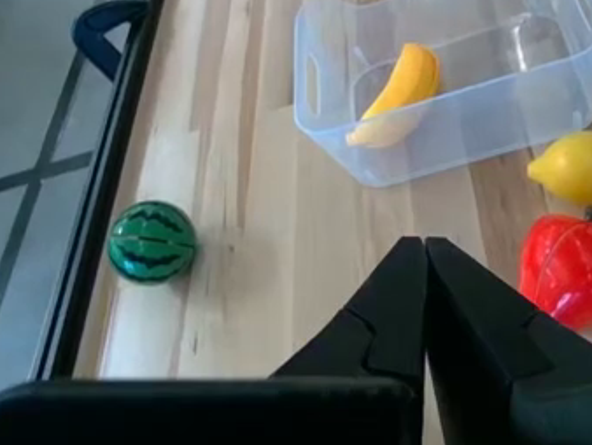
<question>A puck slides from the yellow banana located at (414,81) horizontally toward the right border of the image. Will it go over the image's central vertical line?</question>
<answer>No.</answer>
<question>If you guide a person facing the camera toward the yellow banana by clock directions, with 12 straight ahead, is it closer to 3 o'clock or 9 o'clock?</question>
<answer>9 o'clock.</answer>
